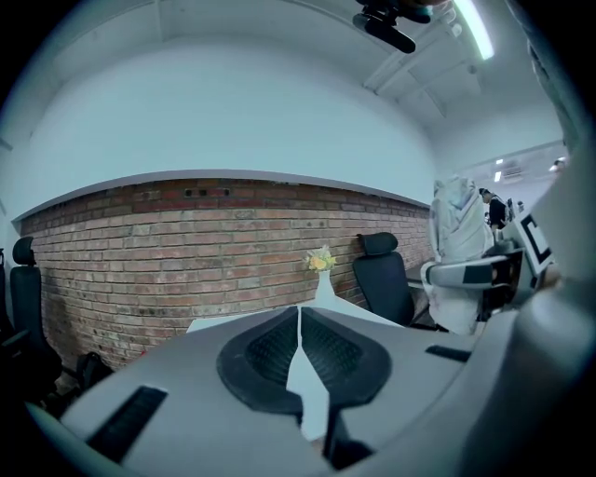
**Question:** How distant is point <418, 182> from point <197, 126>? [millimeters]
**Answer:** ~1961 mm

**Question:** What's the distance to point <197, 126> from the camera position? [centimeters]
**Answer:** ~46.6 cm

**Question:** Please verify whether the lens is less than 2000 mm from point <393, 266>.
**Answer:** yes

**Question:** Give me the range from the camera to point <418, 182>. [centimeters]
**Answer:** ~122.3 cm

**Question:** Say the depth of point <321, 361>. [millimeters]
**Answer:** ~78 mm

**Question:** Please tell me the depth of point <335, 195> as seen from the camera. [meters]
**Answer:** ~0.917 m

